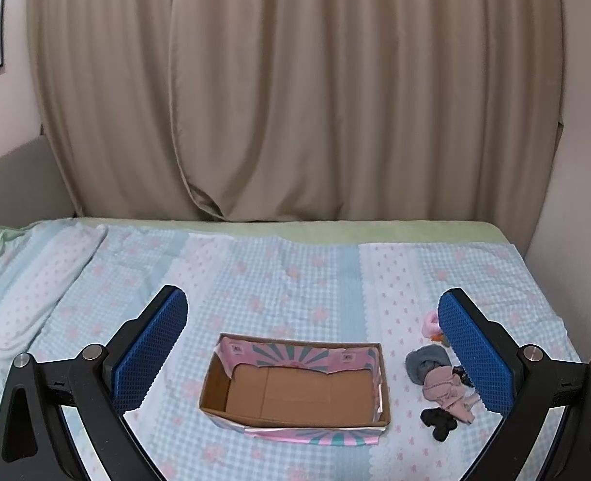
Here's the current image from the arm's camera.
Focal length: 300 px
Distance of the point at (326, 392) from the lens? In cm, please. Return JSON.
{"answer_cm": 57.1}
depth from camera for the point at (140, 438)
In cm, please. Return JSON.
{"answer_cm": 47.9}
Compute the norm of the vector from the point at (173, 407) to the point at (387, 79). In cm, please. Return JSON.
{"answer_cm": 102.9}
